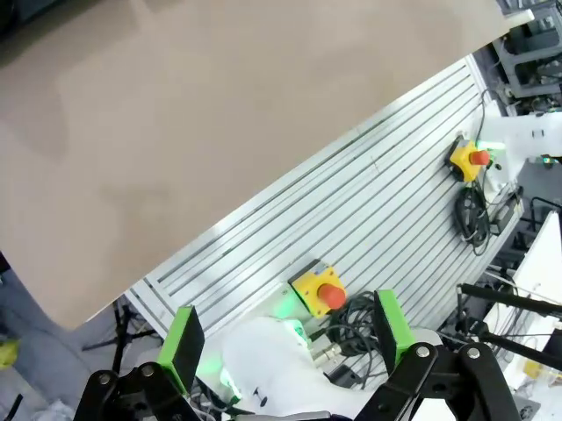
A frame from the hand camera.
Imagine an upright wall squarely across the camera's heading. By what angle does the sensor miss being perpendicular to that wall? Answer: 23°
